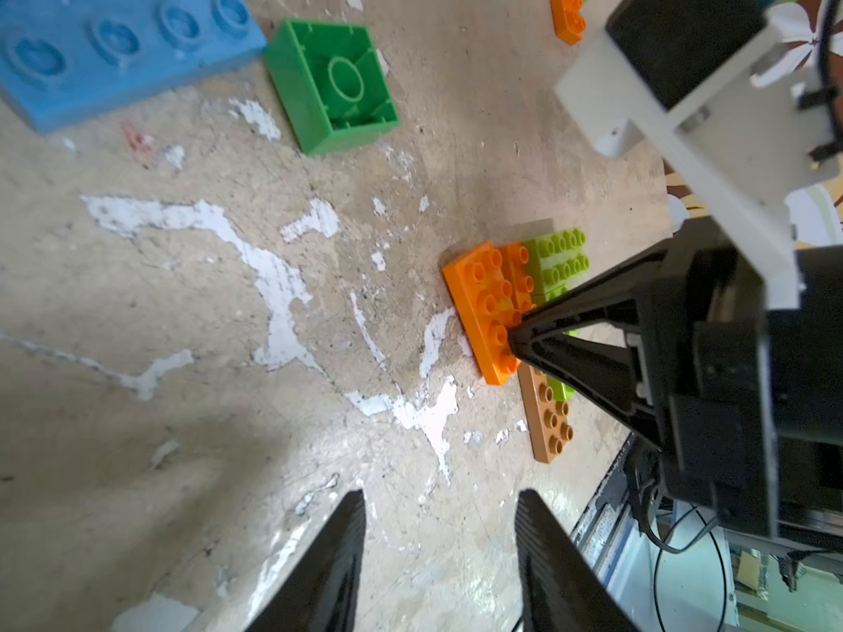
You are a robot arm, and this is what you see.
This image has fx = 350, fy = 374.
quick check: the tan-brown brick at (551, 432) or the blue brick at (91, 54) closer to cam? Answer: The blue brick
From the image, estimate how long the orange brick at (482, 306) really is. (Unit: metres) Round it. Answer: About 0.06 m
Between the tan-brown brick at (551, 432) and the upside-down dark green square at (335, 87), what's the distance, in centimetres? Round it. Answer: About 20 cm
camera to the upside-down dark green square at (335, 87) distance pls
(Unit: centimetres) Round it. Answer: About 11 cm
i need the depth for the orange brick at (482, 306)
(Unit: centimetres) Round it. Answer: About 17 cm
